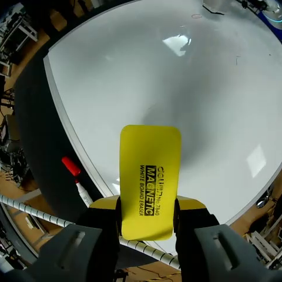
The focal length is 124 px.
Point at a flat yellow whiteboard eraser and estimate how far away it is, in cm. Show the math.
Position in the image: (150, 177)
Opposite edges: (118, 182), (178, 184)
Apparent size = √((178 - 118)² + (184 - 182)²) = 60 px
Actual size ≈ 4.5 cm
Distance from the camera = focal length · actual size / apparent size = 124 · 4.5 / 60 = 9.3 cm
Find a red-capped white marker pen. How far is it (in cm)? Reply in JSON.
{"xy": [85, 195], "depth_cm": 17.9}
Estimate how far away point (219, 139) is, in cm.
16.9
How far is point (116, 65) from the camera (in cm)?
17.2
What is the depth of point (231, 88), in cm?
16.5
